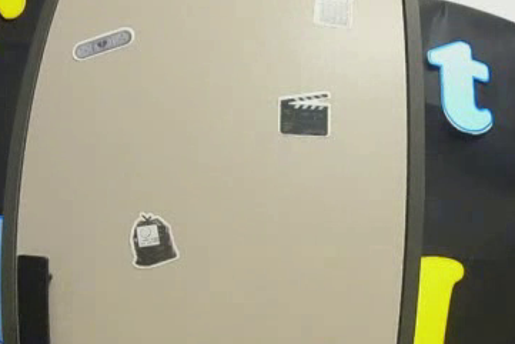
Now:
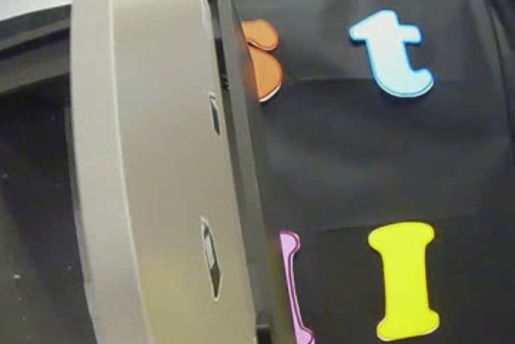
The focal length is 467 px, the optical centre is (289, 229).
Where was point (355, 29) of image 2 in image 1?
[433, 53]
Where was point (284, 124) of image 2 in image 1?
hidden
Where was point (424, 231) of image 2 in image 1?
[455, 269]
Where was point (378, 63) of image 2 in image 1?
[448, 93]
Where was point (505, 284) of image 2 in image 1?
[511, 329]
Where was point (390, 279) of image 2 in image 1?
[420, 311]
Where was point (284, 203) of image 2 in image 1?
hidden
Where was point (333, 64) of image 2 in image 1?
hidden
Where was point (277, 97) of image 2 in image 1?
hidden
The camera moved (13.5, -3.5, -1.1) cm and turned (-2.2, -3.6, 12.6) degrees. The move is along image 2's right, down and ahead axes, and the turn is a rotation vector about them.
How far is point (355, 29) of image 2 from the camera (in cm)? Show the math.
In image 1: (433, 53)
Lens distortion: too large to triangulate
Depth by eye ≈ 94.4 cm
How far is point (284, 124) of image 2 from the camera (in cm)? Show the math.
In image 1: hidden, so can't triangulate
Depth by eye ≈ 92.1 cm
